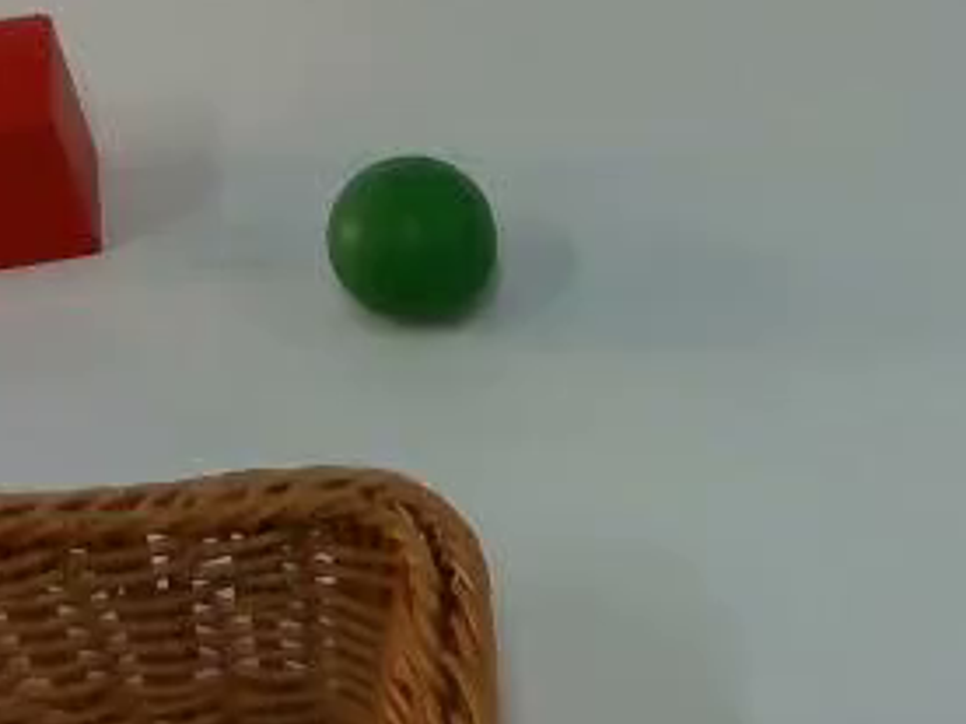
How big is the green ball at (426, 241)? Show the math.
Physical span ≈ 4.5 cm
Edges: (327, 241), (498, 241)
Apparent span = 498 - 327 = 171 px
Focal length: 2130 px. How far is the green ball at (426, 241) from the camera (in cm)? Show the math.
Distance = focal length × physical span / apparent span = 2130 × 4.5 / 171 = 56.1 cm
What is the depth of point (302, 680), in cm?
46.5
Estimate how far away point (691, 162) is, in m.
0.615
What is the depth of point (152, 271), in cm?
59.6
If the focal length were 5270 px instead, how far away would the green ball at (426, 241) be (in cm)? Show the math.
Distance = focal length × physical span / apparent span = 5270 × 4.5 / 171 = 138.7 cm
